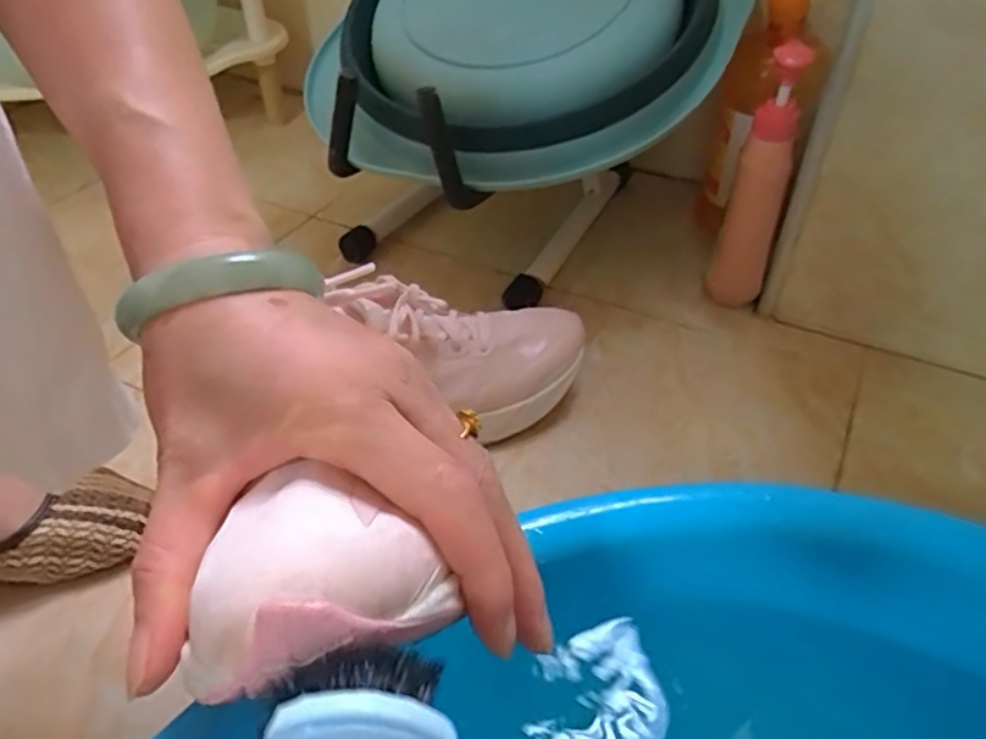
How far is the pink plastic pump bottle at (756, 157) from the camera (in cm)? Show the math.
Endpoints: (801, 41), (727, 307)
True size: about 24.6 cm
Apparent size = sqrt((801 - 727)^2 + (307 - 41)^2) = 276 px
Focal length: about 690 px
Distance = focal length * true size / apparent size = 690 * 24.6 / 276 = 61.5 cm
